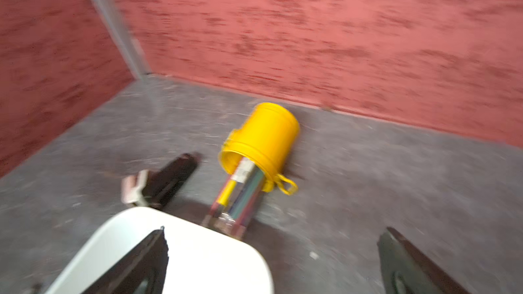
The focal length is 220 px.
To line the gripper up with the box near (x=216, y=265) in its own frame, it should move 3.0 in to the left and 8.8 in down.
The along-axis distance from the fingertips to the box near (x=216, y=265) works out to 5.1 in.
